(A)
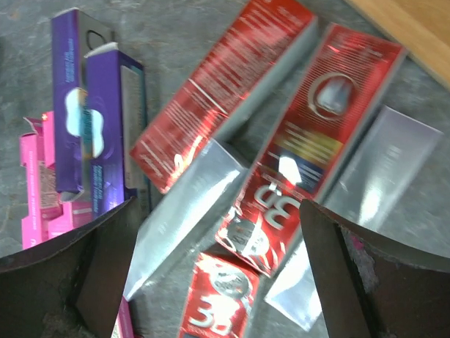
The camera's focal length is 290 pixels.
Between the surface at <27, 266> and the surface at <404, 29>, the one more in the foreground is the surface at <27, 266>.
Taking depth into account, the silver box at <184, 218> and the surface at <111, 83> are six inches apart.
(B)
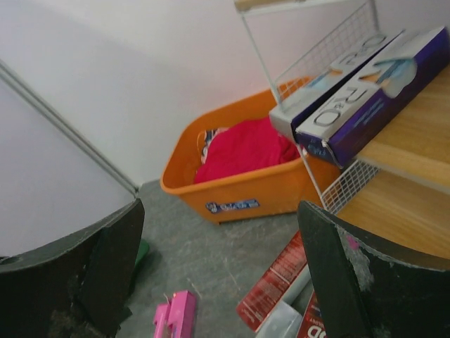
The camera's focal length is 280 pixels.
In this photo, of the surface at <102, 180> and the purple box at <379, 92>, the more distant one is the surface at <102, 180>.
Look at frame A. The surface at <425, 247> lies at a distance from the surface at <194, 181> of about eight inches.
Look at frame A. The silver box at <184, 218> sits ten inches from the camera.
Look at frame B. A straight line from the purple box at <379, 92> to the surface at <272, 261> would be fifteen inches long.
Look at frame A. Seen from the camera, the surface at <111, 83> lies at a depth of eleven inches.
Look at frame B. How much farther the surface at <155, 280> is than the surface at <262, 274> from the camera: five inches.
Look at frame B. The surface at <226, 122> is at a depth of twenty-nine inches.
